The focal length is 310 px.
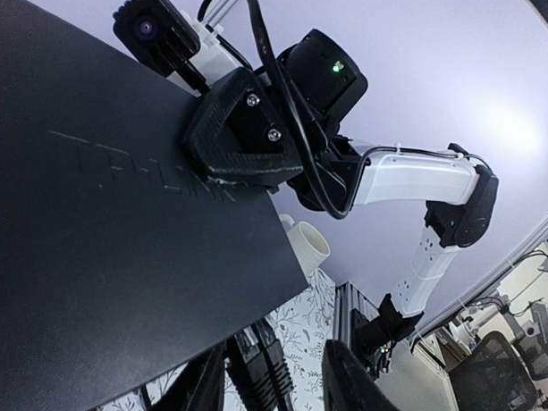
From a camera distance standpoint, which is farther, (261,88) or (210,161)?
(261,88)

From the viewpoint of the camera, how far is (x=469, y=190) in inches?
13.06

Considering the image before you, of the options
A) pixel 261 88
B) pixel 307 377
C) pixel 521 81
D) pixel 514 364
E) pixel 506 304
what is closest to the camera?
pixel 261 88

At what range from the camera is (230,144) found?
5.21 inches

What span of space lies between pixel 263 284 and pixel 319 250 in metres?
0.537

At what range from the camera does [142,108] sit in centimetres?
8.9

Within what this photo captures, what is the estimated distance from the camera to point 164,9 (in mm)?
141

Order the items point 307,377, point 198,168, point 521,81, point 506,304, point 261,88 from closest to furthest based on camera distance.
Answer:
point 198,168, point 261,88, point 307,377, point 521,81, point 506,304

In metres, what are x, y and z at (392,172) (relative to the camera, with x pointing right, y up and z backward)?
(0.123, 0.034, -0.301)

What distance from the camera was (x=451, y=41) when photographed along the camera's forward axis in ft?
1.905

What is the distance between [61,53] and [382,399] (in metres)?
0.120

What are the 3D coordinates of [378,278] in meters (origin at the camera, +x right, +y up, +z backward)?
(0.289, -0.202, -0.796)

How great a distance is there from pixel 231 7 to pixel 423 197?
0.657 m

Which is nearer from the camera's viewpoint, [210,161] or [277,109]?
[210,161]

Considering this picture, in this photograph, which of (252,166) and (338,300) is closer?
(252,166)

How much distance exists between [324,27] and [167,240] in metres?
0.735

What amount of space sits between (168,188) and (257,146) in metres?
0.078

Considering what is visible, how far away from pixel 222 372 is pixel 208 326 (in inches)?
1.16

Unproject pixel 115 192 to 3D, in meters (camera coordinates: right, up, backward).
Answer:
(-0.037, 0.003, -0.065)

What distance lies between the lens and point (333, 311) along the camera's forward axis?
25.07 inches

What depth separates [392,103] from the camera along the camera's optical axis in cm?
65.9

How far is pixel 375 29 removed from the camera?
618 millimetres

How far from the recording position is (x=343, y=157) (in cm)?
28.2
